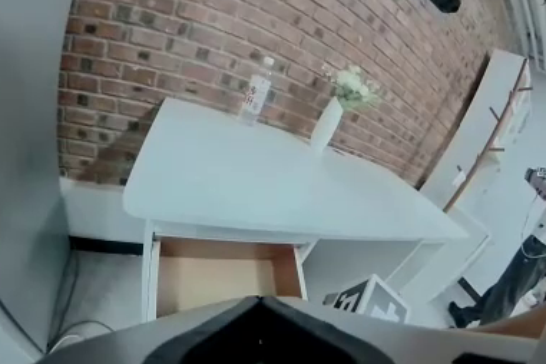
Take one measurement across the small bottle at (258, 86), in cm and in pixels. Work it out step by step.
True size ≈ 21.6 cm
Edges: (246, 122), (270, 57)
Size in the image = sqrt((270 - 246)^2 + (122 - 57)^2) = 69 px
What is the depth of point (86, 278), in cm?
75.1
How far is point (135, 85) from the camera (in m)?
0.613
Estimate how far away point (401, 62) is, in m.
0.842
